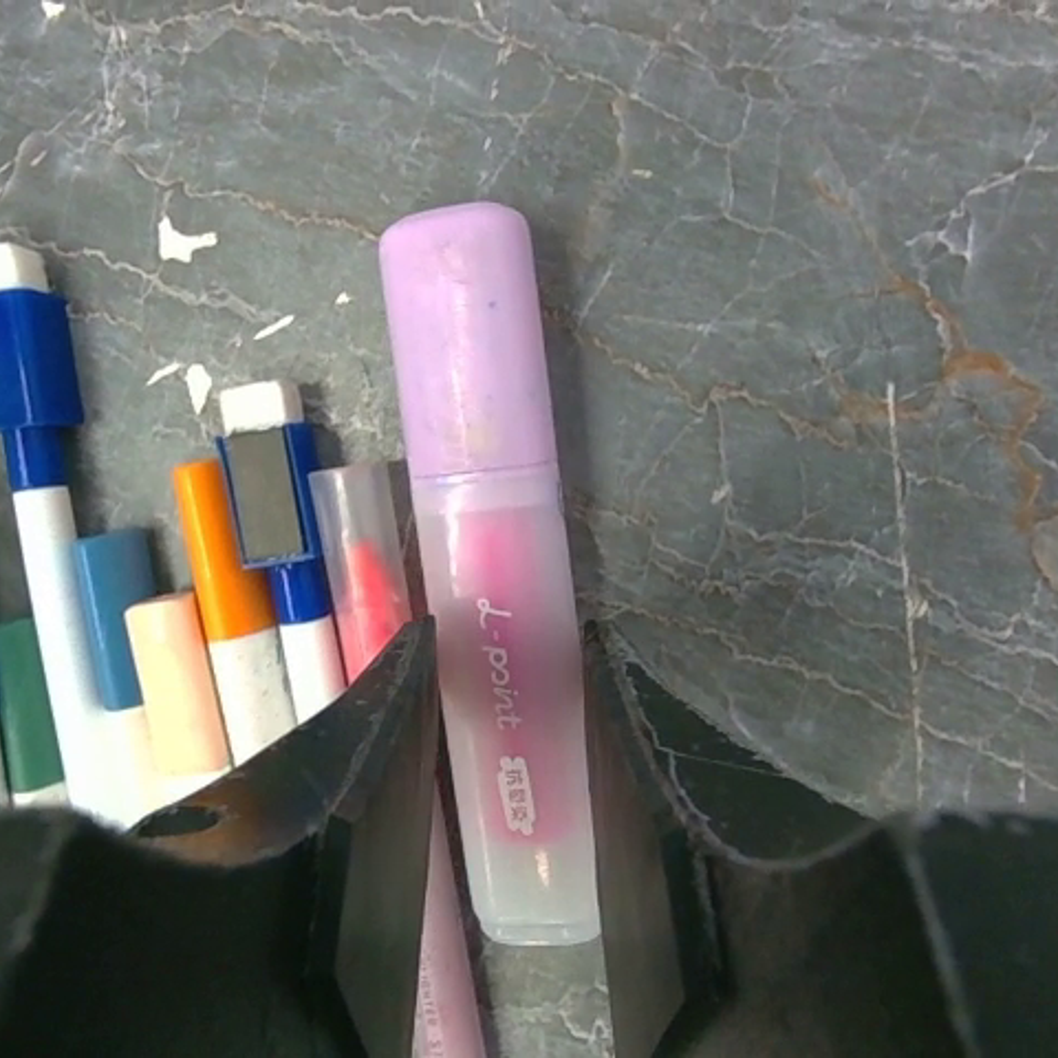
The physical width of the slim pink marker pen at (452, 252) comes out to two centimetres.
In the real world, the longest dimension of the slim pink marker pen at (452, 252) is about twelve centimetres.
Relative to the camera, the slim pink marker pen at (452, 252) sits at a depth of fourteen centimetres.
